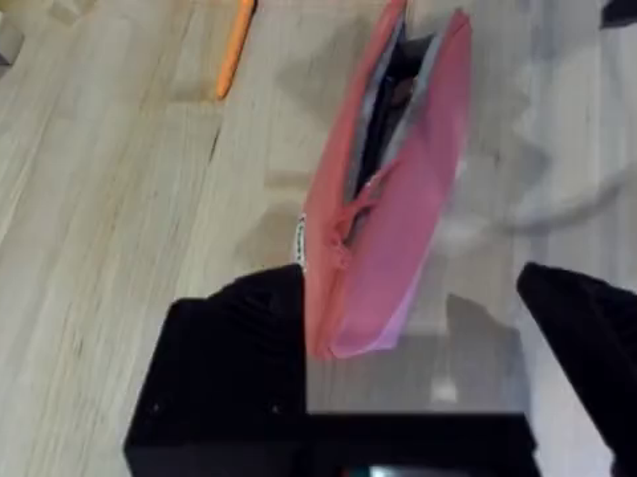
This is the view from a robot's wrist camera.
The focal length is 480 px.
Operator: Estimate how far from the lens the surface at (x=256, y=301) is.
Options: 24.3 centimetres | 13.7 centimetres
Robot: 13.7 centimetres
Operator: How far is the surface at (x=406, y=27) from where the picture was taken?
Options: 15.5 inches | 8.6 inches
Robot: 15.5 inches
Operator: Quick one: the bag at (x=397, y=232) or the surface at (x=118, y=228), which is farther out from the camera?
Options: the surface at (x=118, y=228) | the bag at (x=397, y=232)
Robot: the surface at (x=118, y=228)
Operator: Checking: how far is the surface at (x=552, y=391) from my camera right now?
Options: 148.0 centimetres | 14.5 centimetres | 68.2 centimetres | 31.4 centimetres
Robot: 31.4 centimetres
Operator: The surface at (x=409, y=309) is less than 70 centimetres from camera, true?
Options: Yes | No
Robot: Yes
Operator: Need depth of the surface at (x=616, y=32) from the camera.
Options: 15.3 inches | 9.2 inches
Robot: 15.3 inches
